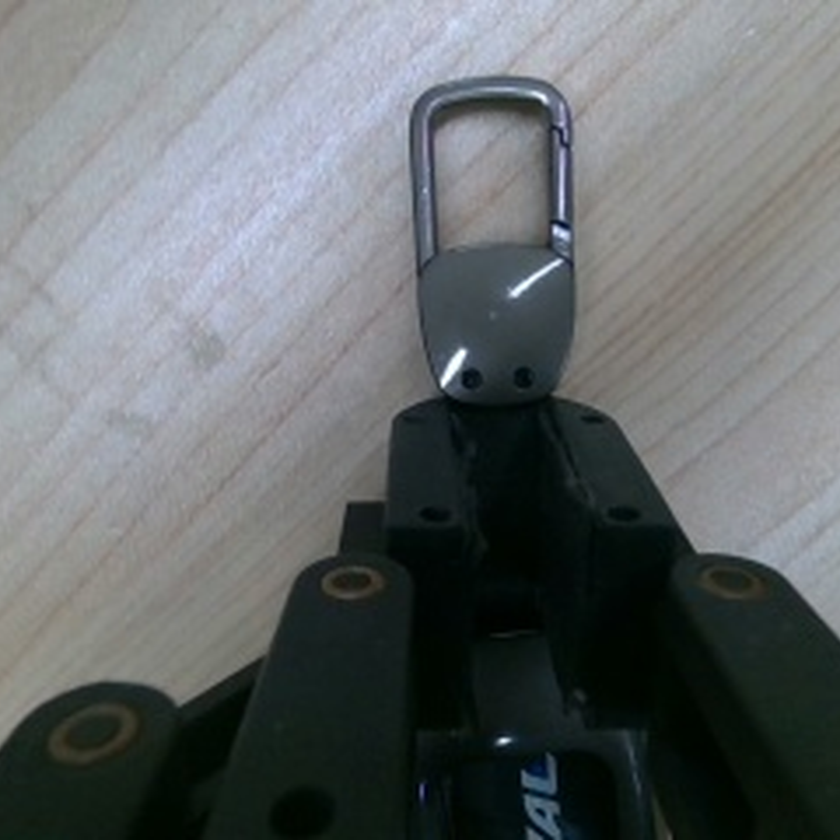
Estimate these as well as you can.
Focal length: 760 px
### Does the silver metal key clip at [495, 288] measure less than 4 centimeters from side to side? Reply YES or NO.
YES

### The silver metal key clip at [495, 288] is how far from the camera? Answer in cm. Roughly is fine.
Its depth is about 9 centimeters.

